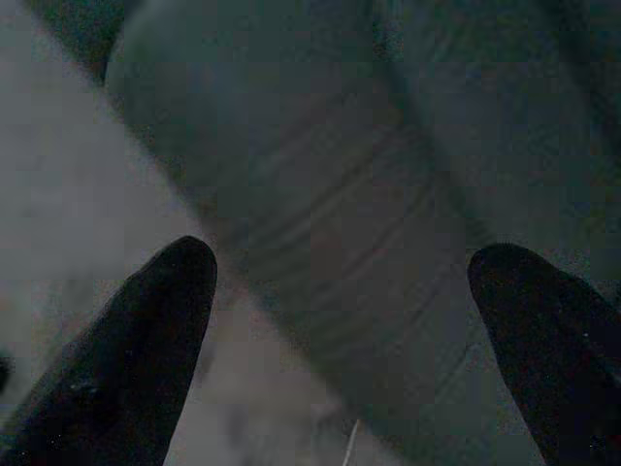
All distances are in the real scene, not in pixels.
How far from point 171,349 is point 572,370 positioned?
0.068 metres

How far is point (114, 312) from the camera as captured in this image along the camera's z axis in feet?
0.222

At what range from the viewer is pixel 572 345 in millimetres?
63

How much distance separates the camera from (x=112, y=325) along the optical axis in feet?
0.210

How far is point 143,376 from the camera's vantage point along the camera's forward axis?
6.2 cm

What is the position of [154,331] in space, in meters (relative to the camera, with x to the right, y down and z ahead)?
(-0.026, 0.017, 0.066)

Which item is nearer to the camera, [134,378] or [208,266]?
[134,378]

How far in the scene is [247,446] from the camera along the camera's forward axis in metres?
0.685

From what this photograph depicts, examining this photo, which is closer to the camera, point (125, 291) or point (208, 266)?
point (125, 291)

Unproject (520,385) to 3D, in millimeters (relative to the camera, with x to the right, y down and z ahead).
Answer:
(43, 32, 80)

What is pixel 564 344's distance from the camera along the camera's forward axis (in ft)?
0.213

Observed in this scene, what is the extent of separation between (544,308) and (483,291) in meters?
0.023

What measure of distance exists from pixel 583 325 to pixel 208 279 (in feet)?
0.254

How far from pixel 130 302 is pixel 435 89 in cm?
34.2

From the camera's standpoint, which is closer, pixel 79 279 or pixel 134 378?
pixel 134 378

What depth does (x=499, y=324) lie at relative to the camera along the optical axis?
0.088 meters

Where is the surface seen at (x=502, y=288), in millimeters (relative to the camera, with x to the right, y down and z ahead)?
(42, 13, 86)

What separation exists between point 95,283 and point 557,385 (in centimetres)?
67.0

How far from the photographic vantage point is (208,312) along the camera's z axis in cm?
10.2

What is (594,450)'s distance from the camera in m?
0.061

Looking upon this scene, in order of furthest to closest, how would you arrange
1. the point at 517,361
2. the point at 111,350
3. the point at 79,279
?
1. the point at 79,279
2. the point at 517,361
3. the point at 111,350

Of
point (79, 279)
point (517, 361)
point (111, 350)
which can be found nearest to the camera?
point (111, 350)
